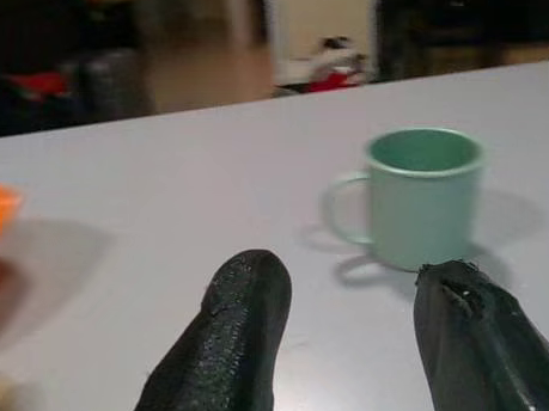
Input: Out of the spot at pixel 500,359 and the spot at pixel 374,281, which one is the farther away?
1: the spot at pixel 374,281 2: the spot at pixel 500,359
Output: 1: the spot at pixel 374,281
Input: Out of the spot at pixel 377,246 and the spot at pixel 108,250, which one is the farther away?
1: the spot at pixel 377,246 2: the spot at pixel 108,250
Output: 2: the spot at pixel 108,250
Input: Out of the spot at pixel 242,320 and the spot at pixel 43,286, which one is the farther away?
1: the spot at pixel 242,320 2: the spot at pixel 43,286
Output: 2: the spot at pixel 43,286
